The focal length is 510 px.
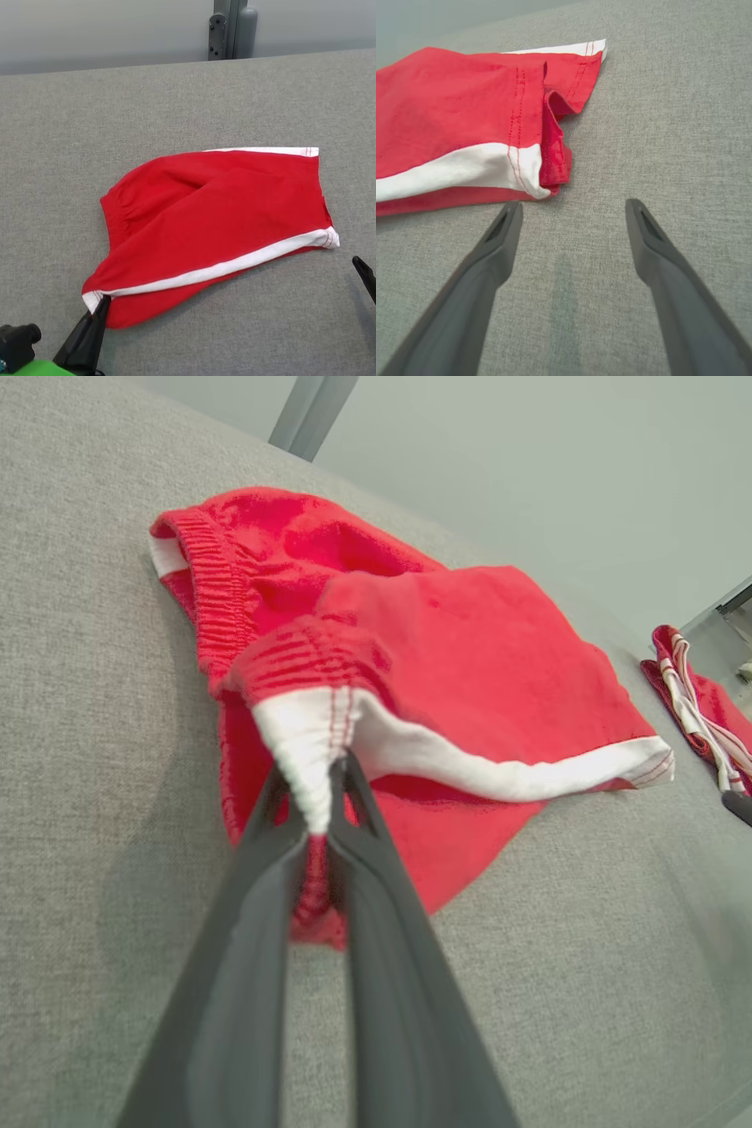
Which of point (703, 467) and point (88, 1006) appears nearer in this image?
point (88, 1006)

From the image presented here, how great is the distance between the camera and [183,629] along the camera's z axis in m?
0.190

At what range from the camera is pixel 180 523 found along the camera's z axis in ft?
0.615

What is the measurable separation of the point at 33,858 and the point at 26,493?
15.4cm

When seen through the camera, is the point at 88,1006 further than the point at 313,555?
No

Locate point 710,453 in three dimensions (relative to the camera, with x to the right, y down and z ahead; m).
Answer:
(0.547, -0.491, 0.884)

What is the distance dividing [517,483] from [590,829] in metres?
0.717

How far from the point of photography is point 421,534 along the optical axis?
41.3 cm

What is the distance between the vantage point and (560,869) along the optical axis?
26.1 cm

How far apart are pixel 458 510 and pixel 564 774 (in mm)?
710

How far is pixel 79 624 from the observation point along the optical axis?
6.38 inches

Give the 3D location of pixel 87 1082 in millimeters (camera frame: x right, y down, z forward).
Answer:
(-67, 79, 111)

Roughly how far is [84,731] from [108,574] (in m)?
0.074

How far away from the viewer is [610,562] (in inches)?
40.92

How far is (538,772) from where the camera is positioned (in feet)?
0.754

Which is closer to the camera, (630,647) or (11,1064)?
(11,1064)

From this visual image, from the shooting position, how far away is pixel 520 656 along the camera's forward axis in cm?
24.6

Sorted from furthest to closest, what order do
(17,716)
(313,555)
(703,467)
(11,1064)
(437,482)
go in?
(703,467), (437,482), (313,555), (17,716), (11,1064)

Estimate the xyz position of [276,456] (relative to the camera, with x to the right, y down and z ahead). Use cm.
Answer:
(-7.0, -21.4, 35.0)

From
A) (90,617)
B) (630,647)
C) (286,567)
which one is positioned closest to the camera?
(90,617)

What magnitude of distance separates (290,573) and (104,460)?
11.9 centimetres

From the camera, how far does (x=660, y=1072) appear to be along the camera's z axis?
0.253 m

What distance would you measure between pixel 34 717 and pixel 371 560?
0.555 ft
